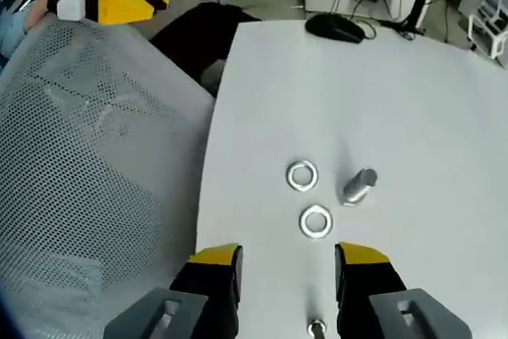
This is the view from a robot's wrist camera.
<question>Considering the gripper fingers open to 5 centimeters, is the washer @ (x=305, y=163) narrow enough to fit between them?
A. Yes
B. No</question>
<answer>A</answer>
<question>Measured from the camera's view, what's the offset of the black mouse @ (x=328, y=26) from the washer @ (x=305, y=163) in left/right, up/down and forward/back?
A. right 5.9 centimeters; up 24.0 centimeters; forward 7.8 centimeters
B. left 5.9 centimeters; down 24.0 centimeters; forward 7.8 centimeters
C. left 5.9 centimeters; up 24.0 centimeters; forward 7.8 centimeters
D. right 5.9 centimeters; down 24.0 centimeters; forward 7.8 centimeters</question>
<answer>A</answer>
